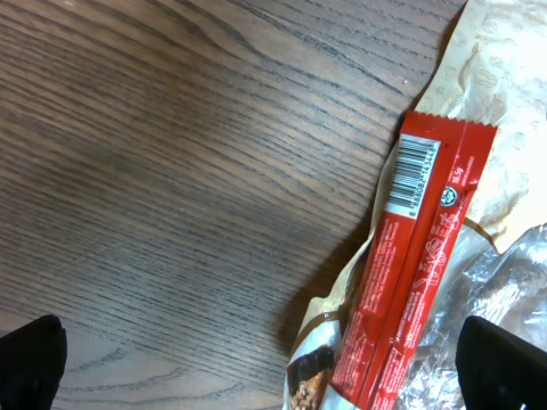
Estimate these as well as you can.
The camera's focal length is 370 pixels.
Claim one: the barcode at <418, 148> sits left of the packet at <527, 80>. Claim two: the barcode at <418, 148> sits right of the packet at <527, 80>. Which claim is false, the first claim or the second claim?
the second claim
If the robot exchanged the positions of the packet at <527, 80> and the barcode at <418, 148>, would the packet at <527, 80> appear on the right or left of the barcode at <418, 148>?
left
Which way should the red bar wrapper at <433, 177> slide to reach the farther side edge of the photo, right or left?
left
